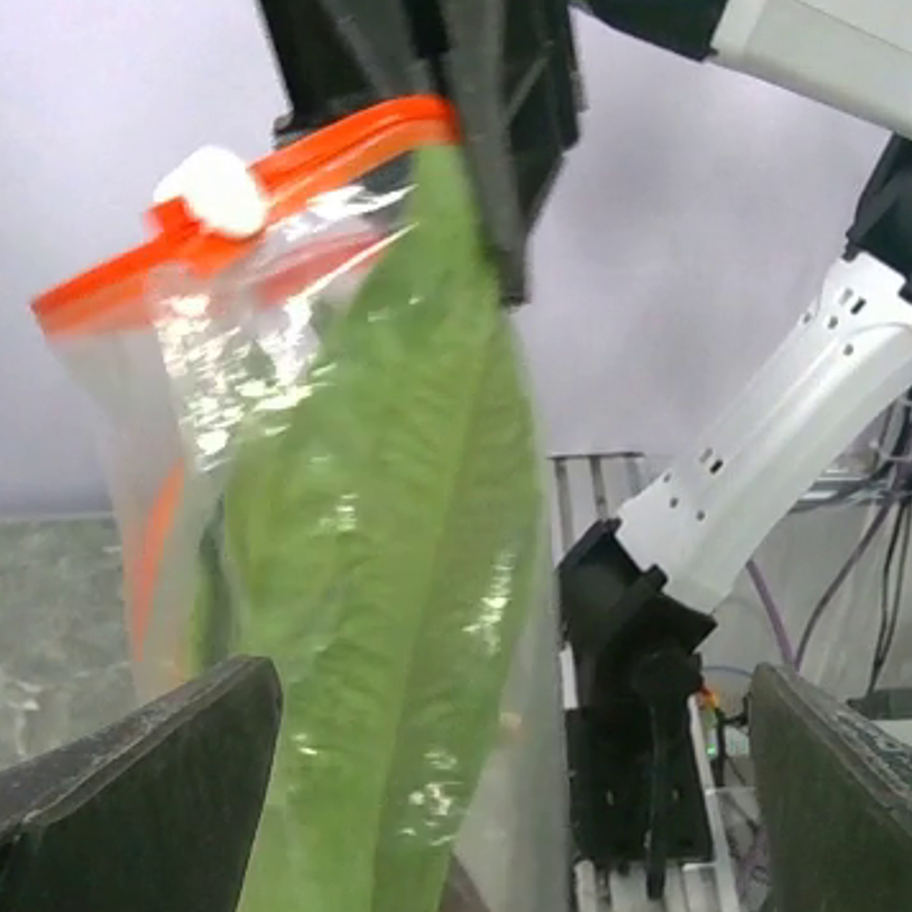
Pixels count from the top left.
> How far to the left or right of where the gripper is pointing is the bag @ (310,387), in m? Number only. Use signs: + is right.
-0.044
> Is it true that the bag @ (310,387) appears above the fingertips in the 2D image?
yes
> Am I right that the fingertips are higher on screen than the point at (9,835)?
yes
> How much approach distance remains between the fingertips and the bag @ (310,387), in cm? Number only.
5.5
